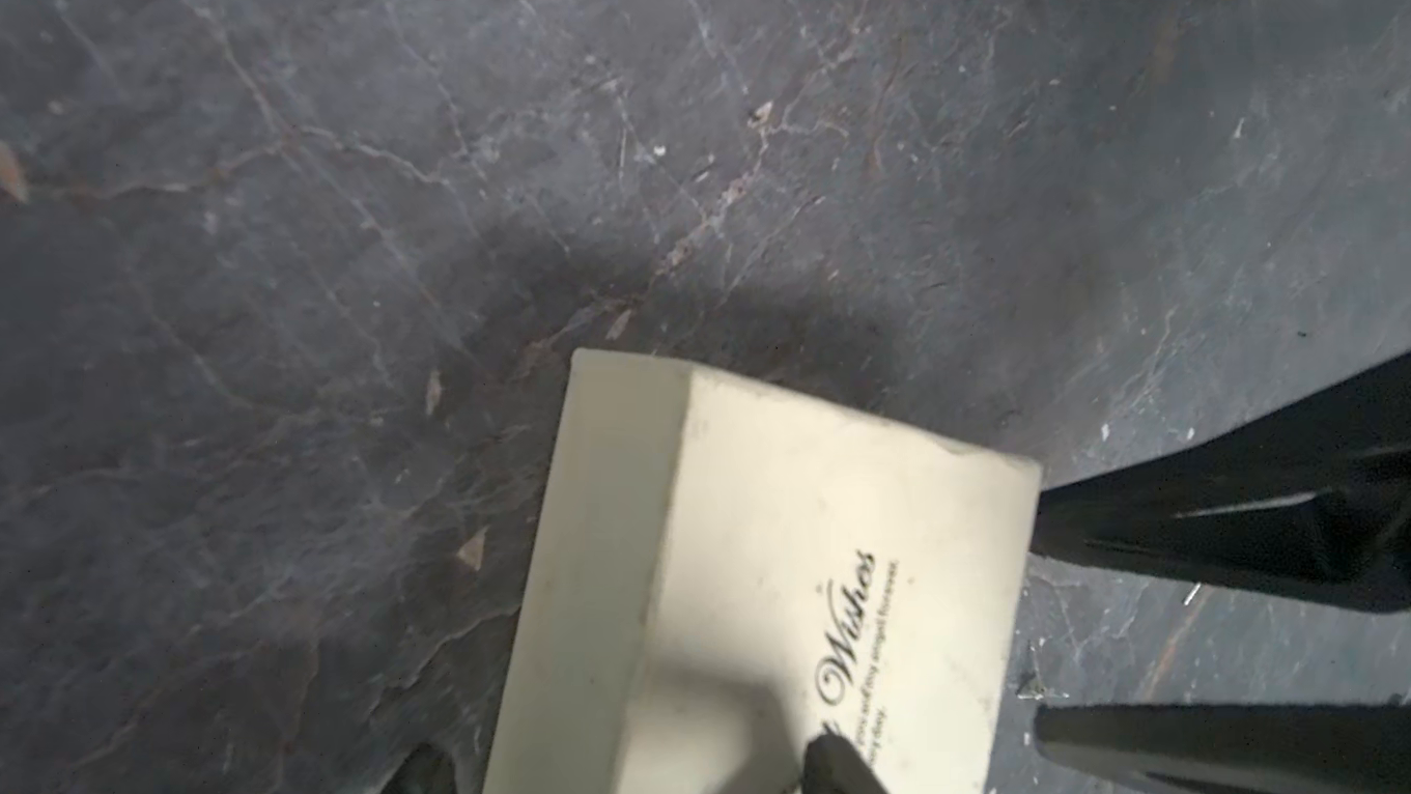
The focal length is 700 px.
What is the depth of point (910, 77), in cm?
15.0
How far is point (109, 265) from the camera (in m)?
0.084
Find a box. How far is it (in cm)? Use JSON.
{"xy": [780, 551], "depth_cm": 9.4}
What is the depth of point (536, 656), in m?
0.107
